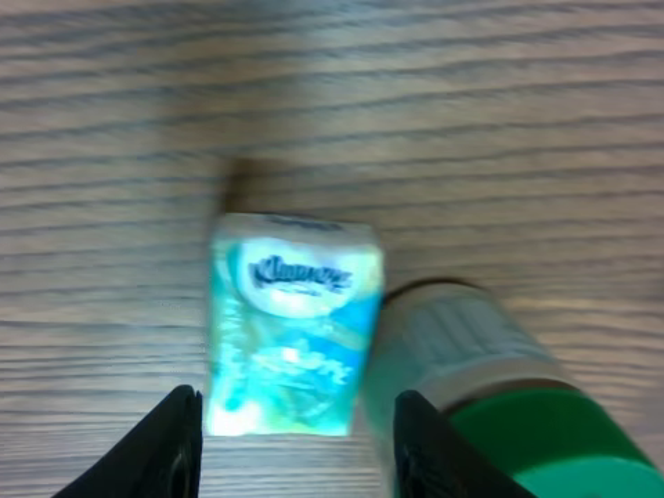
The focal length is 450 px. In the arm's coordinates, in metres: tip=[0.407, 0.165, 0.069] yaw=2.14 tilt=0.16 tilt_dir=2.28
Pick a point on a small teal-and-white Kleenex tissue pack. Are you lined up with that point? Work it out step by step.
Small teal-and-white Kleenex tissue pack: pixel (296, 278)
Spot straight below the gripper: (288, 311)
Gap right in the image ~ 0.003 m
Gap up in the image ~ 0.010 m
Image right, in the arm's axes = (cos(yaw), sin(yaw)) = (cos(2.14), sin(2.14)) = (-0.539, 0.842)
Image up, in the arm's axes = (-sin(yaw), cos(yaw)) = (-0.842, -0.539)
Move = gap right * image right + gap up * image up = 0.003 * (-0.539, 0.842) + 0.010 * (-0.842, -0.539) = (-0.010, -0.003) m
Goal = tip + move = (0.407, 0.165) + (-0.010, -0.003) = (0.397, 0.162) m
Distance to move = sqrt((-0.010)**2 + (-0.003)**2) = 0.010 m
Lined up (within 0.02 m)? 0.010 < 0.02, so yes
